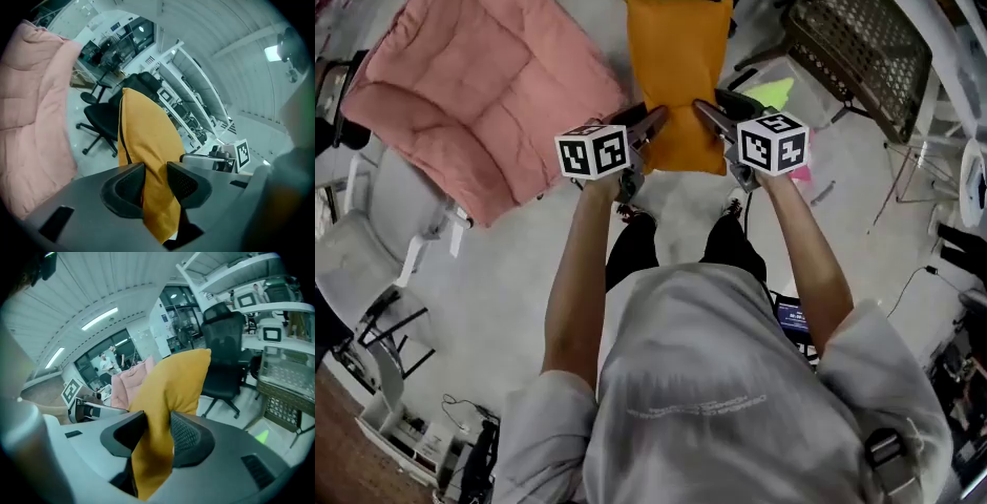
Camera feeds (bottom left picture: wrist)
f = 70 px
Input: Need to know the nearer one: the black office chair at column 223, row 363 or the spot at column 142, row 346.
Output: The black office chair at column 223, row 363 is closer to the camera.
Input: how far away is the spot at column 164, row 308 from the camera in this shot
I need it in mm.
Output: The camera is 3274 mm from the spot at column 164, row 308.
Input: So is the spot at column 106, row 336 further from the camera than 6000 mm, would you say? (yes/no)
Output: No.
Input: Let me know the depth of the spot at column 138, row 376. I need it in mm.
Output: Maybe 834 mm.
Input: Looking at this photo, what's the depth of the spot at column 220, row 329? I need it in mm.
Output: Maybe 594 mm.
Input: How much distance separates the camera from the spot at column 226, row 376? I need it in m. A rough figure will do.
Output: Around 0.56 m.
